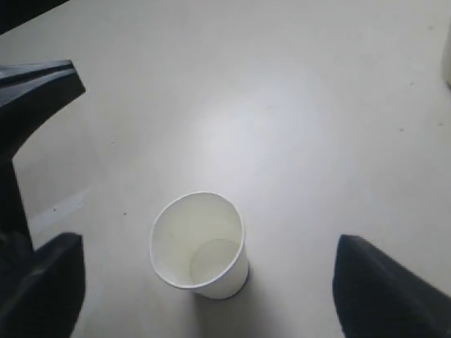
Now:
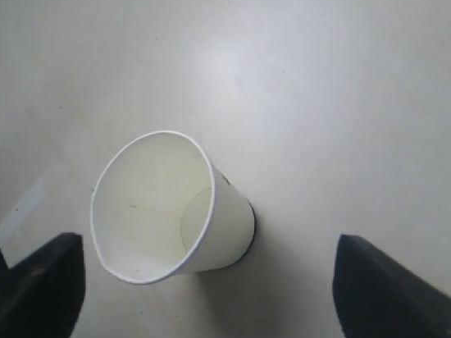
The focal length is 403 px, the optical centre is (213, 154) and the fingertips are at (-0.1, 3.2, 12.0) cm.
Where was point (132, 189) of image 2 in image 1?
[176, 224]
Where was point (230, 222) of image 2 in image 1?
[240, 266]
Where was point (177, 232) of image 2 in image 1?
[188, 263]
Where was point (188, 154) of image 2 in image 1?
[222, 213]
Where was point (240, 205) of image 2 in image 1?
[245, 259]
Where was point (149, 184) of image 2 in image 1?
[186, 225]
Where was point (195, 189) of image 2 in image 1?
[211, 237]
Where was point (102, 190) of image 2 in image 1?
[161, 218]
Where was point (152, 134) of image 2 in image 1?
[205, 192]
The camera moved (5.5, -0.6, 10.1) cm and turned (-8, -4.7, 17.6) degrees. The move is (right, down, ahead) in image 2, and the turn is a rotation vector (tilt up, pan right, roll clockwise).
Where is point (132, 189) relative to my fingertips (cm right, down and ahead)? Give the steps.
Same point in image 1: (176, 224)
Lens distortion: small
With the camera's turn undone = (176, 224) rotated by (8, 4.7, -17.6) degrees = (223, 171)
Parallax in x = 223 - 132 = 91 px
Pixels from centre = 223 - 213 = 10 px
Depth = (focal length · move right - pixels from centre · move ahead) / parallax = (403 · 5.5 - 10 · 10.1) / 91 = (2216.5 - 101) / 91 = 2115.5 / 91 = 23.2 cm
Right of the camera = (x - centre x) · depth / focal length = (132 - 213) · 23.2 / 403 = -4.7 cm
Down from the camera = (y - centre y) · depth / focal length = (189 - 154) · 23.2 / 403 = 2.0 cm
Offset = (right, down, depth) - fingertips = (-4.7, 2.0, 23.2) - (-0.1, 3.2, 12.0) = (-4.6, -1.2, 11.2) cm
Is that point where the fingertips would close? no
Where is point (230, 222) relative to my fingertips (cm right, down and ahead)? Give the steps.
Same point in image 1: (240, 266)
Lens distortion: small
With the camera's turn undone = (240, 266) rotated by (8, 4.7, -17.6) degrees = (296, 191)
Parallax in x = 296 - 230 = 66 px
Pixels from centre = 296 - 213 = 83 px
Depth = (focal length · move right - pixels from centre · move ahead) / parallax = (403 · 5.5 - 83 · 10.1) / 66 = (2216.5 - 838.3) / 66 = 1378.2 / 66 = 20.9 cm
Right of the camera = (x - centre x) · depth / focal length = (230 - 213) · 20.9 / 403 = 0.9 cm
Down from the camera = (y - centre y) · depth / focal length = (222 - 154) · 20.9 / 403 = 3.5 cm
Offset = (right, down, depth) - fingertips = (0.9, 3.5, 20.9) - (-0.1, 3.2, 12.0) = (1.0, 0.3, 8.9) cm
Is that point where the fingertips would close? no
